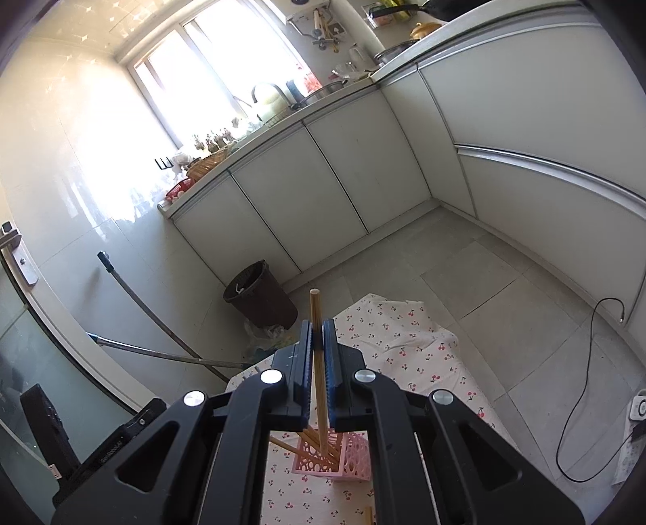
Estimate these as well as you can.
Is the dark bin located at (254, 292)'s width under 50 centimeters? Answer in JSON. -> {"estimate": true}
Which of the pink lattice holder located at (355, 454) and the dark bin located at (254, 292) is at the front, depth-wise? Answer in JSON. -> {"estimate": "pink lattice holder"}
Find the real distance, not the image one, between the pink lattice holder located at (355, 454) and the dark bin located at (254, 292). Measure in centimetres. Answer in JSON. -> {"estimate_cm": 82.7}
